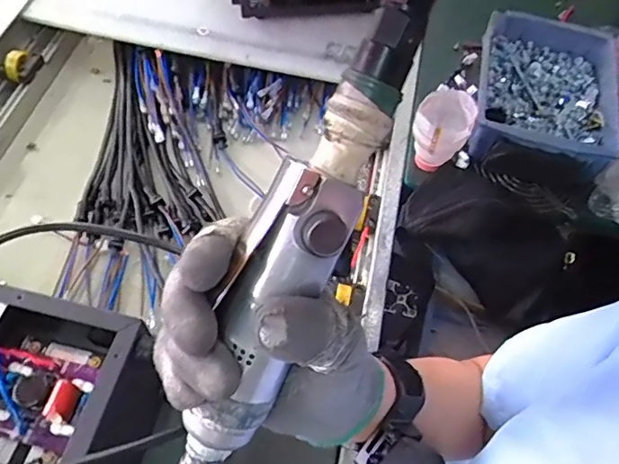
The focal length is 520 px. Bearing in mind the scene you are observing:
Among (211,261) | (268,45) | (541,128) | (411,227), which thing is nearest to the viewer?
(211,261)

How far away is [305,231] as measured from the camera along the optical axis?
22.2 centimetres

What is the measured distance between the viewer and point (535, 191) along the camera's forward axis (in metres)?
0.680

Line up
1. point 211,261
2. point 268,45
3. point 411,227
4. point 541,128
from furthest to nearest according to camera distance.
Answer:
point 268,45
point 541,128
point 411,227
point 211,261

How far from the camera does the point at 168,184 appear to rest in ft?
2.453

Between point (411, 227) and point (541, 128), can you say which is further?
point (541, 128)

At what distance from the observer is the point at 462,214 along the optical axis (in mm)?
576

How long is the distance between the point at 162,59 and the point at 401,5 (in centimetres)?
70.0

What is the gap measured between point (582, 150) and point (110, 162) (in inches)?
24.84

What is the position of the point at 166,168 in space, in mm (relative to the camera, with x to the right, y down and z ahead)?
(-212, -94, 772)

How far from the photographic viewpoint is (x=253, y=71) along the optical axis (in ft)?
2.744

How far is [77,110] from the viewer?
32.22 inches

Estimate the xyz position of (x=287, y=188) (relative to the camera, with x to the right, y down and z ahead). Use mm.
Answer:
(-9, -19, 221)

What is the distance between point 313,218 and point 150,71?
70.2 centimetres

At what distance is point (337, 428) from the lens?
283mm

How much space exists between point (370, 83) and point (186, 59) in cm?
70.0

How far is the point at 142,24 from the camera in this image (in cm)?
82.3

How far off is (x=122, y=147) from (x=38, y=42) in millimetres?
259

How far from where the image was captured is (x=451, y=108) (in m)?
0.632

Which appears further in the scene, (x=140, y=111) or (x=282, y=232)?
(x=140, y=111)

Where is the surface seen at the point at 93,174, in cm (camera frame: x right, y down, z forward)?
(-31.1, -8.2, 74.8)

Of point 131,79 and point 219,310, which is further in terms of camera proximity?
point 131,79

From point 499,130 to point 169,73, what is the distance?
0.508m
